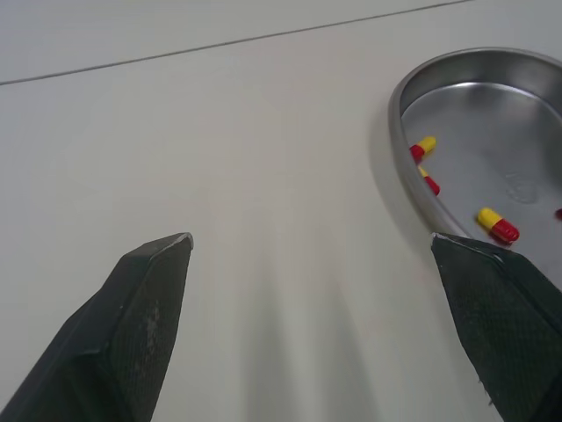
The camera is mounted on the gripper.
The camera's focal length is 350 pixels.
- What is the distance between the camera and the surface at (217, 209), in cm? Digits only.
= 19.3
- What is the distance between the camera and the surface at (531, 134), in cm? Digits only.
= 20.4
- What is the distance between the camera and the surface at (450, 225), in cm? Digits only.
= 15.1
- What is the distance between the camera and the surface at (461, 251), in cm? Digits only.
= 8.6
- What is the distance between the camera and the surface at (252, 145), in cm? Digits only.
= 22.1
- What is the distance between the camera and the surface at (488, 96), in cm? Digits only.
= 22.4
